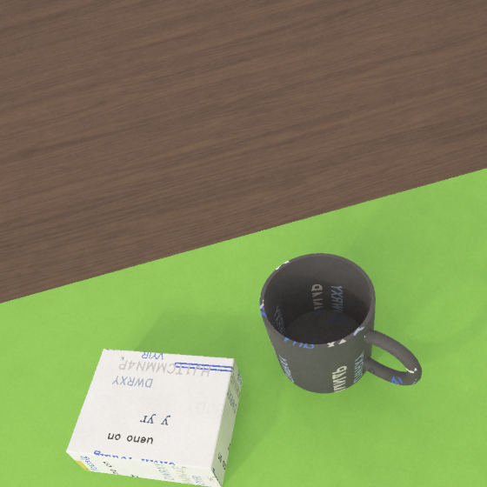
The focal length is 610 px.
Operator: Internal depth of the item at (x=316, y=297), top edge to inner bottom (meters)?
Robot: 0.068
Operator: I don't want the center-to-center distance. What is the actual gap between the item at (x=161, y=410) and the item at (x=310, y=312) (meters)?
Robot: 0.031
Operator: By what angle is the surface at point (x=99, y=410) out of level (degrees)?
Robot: 0
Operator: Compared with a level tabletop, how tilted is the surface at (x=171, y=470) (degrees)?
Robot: 90
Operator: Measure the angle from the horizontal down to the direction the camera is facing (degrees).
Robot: 48
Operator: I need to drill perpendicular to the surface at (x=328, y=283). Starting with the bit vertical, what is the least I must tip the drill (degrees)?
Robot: 87
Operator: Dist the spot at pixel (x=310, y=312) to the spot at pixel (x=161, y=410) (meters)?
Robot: 0.149
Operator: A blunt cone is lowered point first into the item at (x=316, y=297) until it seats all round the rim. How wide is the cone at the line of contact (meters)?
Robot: 0.077
